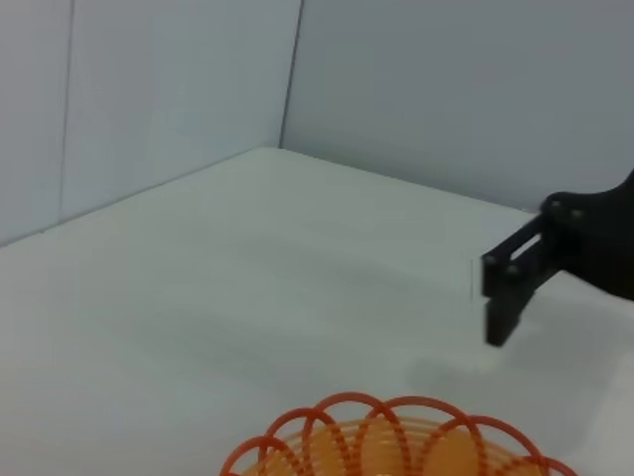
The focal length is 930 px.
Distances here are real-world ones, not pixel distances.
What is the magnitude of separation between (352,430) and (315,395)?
11.3 cm

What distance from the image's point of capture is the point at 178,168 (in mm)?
818

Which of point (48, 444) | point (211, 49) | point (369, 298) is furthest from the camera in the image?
point (211, 49)

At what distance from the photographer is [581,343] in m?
0.652

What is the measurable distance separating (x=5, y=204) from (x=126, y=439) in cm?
24.1

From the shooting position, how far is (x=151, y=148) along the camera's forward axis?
0.764 meters

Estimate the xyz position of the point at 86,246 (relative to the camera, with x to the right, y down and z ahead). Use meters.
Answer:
(-0.160, 0.006, 0.644)

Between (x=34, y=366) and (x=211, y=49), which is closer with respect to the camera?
(x=34, y=366)

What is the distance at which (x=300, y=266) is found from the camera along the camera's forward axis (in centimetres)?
68.8

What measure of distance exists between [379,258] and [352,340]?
158mm

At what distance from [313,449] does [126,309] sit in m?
0.217

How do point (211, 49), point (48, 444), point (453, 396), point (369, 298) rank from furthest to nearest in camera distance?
point (211, 49) > point (369, 298) > point (453, 396) > point (48, 444)

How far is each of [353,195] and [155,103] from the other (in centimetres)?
22.3

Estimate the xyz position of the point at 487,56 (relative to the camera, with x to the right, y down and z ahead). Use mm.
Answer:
(160, -171, 909)

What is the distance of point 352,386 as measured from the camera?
0.530 m

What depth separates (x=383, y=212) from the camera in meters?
0.849

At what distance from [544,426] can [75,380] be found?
10.26 inches

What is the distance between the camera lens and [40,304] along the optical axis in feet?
1.798

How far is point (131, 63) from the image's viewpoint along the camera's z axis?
0.699 meters

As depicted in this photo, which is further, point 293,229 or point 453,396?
point 293,229

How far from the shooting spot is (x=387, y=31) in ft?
3.078

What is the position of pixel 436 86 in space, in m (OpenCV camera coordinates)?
(0.117, -0.148, 0.936)

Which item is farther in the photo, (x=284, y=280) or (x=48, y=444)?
(x=284, y=280)
